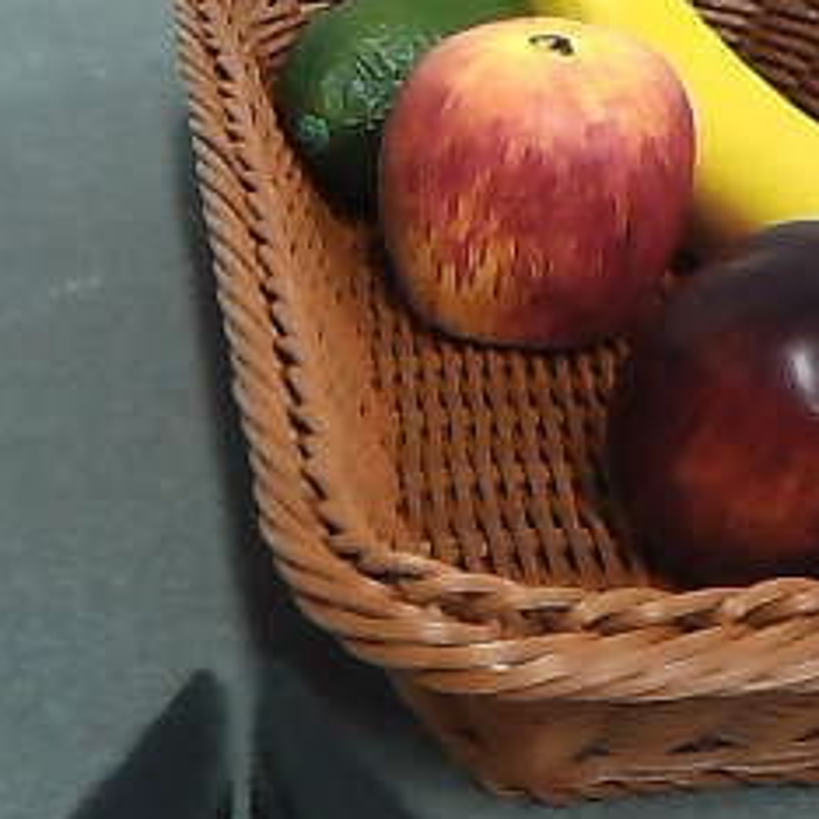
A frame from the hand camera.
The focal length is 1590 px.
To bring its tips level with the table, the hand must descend 12.0 cm.
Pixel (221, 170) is 6.2 cm above the table.
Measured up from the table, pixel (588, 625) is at 6.2 cm.
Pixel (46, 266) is 0.0 cm above the table.
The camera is 21.2 cm above the table.
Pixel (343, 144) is 3.8 cm above the table.
